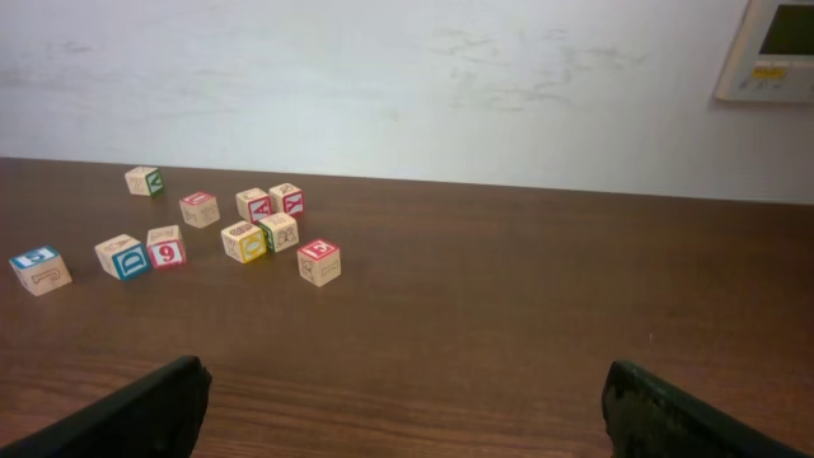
Q1. Is the block @ (x=38, y=266) less than 200 millimetres from where the fingers end?
A) Yes
B) No
A1. B

